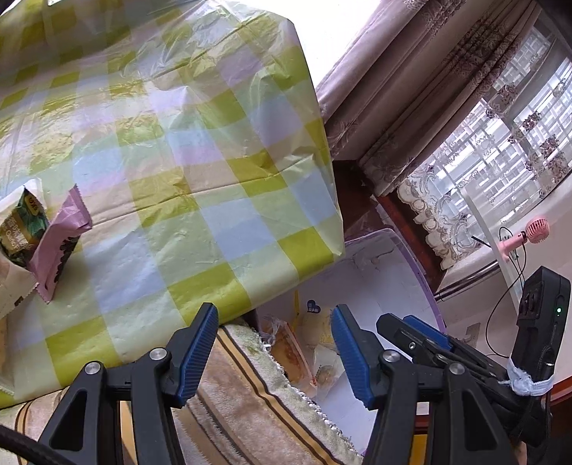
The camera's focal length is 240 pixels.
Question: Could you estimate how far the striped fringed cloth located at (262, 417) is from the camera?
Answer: 10.5 cm

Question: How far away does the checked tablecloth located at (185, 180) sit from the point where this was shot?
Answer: 21.8 cm

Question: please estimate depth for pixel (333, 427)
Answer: 12.9 cm

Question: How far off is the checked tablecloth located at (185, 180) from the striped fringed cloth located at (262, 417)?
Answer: 21.1 cm

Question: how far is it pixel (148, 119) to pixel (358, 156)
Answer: 160.0 cm

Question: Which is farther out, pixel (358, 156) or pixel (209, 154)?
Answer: pixel (358, 156)

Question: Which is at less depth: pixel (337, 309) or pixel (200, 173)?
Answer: pixel (337, 309)

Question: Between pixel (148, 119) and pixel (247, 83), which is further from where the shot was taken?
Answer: pixel (247, 83)

